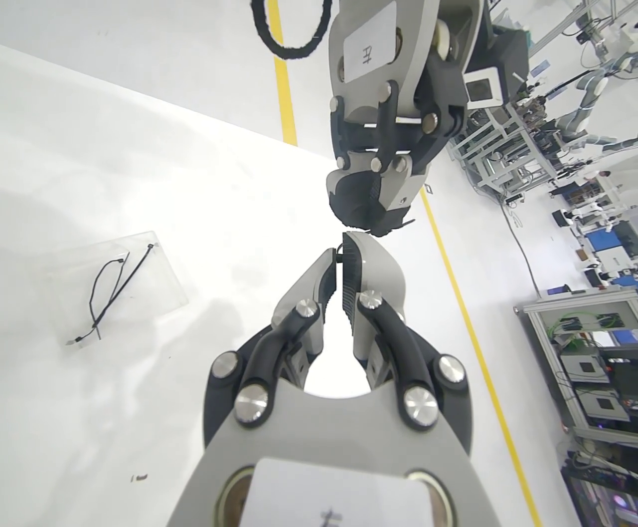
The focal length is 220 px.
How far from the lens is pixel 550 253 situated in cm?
418.6

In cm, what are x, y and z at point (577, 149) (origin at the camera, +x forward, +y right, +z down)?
(295.7, 319.1, -129.4)

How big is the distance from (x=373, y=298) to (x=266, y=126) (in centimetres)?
161.7

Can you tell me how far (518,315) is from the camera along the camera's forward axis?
2.64 m

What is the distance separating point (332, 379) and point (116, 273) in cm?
32.2

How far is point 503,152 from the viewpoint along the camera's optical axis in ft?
10.73

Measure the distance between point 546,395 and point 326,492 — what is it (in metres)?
3.52

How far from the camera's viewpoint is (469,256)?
2498 millimetres

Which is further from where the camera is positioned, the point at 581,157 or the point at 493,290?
the point at 581,157

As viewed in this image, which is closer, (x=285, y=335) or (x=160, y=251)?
(x=285, y=335)

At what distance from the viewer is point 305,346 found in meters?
0.08

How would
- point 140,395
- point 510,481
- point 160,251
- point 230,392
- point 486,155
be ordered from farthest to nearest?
1. point 486,155
2. point 510,481
3. point 160,251
4. point 140,395
5. point 230,392

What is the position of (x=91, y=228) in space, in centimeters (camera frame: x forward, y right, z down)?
(25.3, -28.1, -2.0)

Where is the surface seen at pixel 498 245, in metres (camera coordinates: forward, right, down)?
(3.121, 2.264, -0.011)

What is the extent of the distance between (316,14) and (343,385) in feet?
11.25

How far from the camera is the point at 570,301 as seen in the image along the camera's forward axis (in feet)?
7.41

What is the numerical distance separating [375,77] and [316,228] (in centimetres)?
35.4

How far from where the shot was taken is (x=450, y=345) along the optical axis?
1.74m

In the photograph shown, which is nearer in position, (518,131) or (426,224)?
(426,224)

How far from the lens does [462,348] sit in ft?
5.93

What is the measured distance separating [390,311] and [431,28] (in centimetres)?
11.5

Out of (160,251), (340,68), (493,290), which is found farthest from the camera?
(493,290)

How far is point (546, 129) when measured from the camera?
291.1 centimetres
